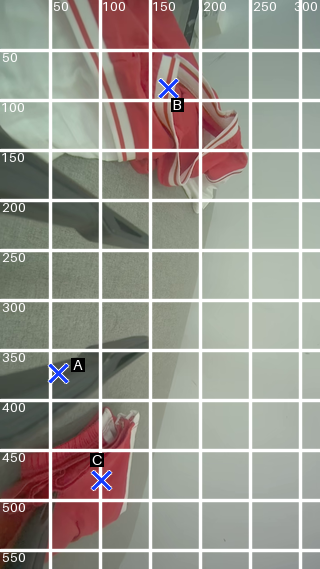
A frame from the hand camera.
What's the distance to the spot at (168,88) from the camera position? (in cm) 16.8 cm.
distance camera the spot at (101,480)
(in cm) 23.3 cm.
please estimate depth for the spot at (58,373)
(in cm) 7.2 cm.
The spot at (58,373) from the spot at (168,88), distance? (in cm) 21.8 cm.
